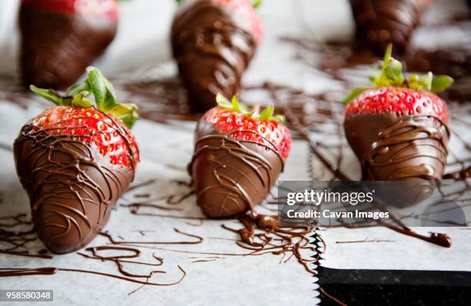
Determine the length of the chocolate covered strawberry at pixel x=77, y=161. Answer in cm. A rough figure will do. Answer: 5 cm
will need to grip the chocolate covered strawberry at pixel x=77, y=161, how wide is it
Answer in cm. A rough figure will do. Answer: 4 cm
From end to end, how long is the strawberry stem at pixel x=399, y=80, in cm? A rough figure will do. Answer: 3 cm
